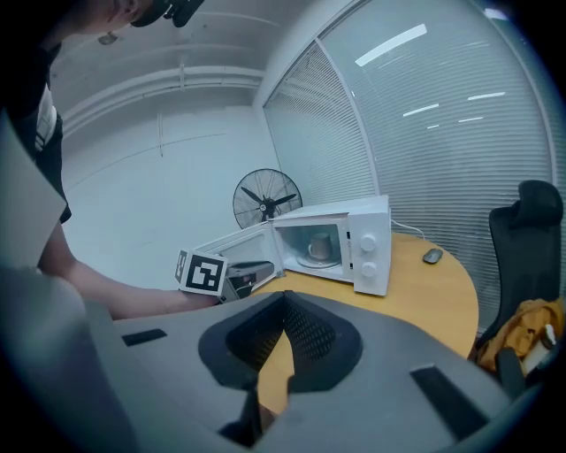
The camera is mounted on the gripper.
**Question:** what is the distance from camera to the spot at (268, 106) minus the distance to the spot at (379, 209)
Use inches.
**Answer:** 42.0

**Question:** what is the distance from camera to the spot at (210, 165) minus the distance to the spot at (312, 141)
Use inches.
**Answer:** 13.2

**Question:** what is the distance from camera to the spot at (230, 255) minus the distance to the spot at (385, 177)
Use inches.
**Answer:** -8.9

